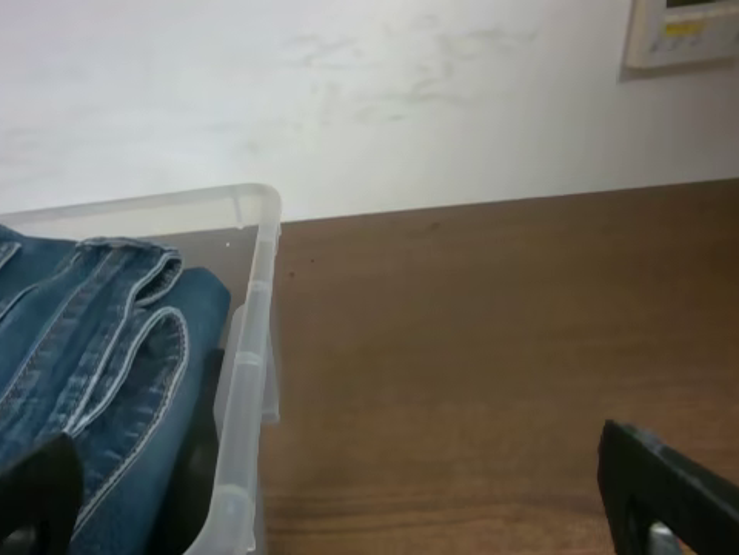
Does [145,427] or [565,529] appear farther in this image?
[565,529]

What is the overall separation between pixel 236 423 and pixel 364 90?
0.474 metres

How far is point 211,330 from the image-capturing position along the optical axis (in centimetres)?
28.1

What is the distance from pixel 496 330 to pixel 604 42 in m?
0.353

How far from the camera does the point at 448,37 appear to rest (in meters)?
0.536

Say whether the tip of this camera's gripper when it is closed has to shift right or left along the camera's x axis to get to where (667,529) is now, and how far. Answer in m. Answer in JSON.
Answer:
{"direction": "right", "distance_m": 0.053}

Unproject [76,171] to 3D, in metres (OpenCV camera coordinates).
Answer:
(-0.355, -0.128, 0.569)

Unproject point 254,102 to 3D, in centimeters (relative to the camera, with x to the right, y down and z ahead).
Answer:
(-13.0, -19.7, 55.1)

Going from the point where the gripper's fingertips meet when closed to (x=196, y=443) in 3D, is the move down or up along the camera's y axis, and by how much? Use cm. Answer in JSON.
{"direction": "down", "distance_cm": 4.5}

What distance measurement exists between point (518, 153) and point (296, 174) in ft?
0.864

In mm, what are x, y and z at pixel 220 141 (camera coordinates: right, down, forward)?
(-174, -159, 568)

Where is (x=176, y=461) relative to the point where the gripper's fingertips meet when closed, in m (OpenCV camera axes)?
(-0.076, 0.048, 0.121)

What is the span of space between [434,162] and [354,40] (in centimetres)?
16.6

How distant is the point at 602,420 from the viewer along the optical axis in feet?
1.073

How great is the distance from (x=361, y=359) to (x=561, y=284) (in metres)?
0.204

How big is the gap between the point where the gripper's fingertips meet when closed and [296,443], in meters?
0.238

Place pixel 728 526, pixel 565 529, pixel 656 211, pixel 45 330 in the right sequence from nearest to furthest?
pixel 728 526 < pixel 45 330 < pixel 565 529 < pixel 656 211

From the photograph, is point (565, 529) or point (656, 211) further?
point (656, 211)

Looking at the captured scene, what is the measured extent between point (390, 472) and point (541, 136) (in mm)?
450

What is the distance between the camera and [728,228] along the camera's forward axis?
54.3 centimetres

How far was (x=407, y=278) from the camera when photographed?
19.31 inches

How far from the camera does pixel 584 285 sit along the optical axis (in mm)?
464

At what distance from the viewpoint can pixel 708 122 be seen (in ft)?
1.987

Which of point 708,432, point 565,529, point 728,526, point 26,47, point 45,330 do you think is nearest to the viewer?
point 728,526

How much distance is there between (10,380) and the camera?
20.8 centimetres

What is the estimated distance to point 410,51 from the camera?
21.23 inches
